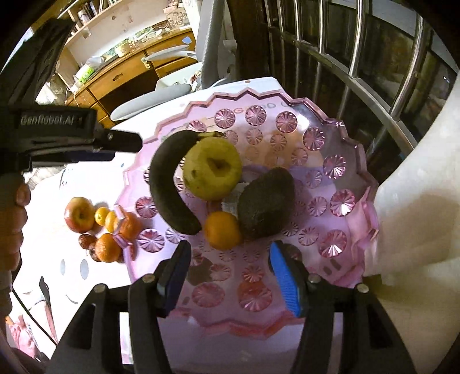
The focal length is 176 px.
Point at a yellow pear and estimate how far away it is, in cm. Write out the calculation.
Pixel: (212, 170)
Edges: (191, 193), (232, 143)
Apparent size = √((232 − 191)² + (193 − 143)²) = 65 px
Actual size ≈ 6.9 cm
Distance = focal length × actual size / apparent size = 176 × 6.9 / 65 = 18.7 cm
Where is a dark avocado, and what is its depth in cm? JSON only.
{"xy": [267, 201], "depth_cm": 15.8}
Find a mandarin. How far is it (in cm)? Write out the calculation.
Pixel: (223, 230)
Edges: (217, 211), (226, 250)
Apparent size = √((226 − 217)² + (250 − 211)²) = 40 px
Actual size ≈ 4.2 cm
Distance = focal length × actual size / apparent size = 176 × 4.2 / 40 = 18.5 cm
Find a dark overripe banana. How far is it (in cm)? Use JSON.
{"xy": [166, 184], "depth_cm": 18.6}
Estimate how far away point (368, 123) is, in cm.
22.0
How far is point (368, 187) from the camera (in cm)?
12.8
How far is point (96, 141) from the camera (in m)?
0.09
